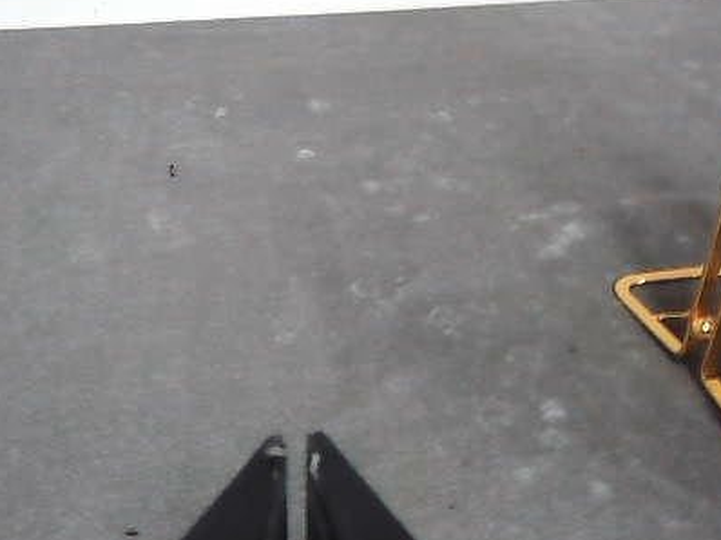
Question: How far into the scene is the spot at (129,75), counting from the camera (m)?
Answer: 0.575 m.

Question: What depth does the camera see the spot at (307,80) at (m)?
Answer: 0.571 m.

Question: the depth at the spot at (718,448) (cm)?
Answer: 29.1 cm.

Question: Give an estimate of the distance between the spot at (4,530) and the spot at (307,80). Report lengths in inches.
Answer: 15.4 in.

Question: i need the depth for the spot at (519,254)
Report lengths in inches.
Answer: 15.3 in.

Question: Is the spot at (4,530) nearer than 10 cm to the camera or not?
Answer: No.

